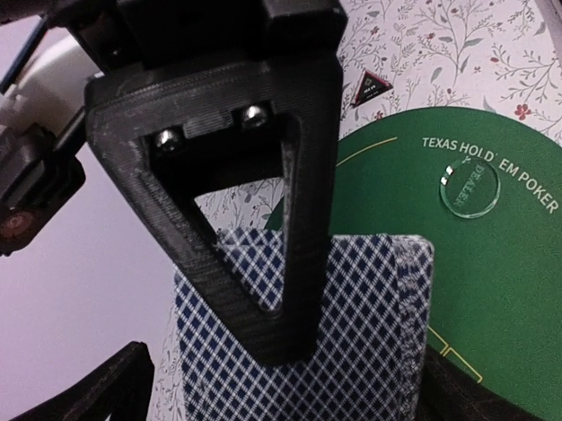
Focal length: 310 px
point (205, 399) vs point (384, 229) nearer: point (205, 399)
lens-to-point (82, 72) distance (meters): 0.08
nearer of point (20, 97) and point (473, 298): point (20, 97)
point (130, 110) range from camera (meters): 0.06
camera-to-point (526, 97) distance (meters): 0.23
Euclidean distance point (205, 399) to point (384, 229) (meters): 0.28
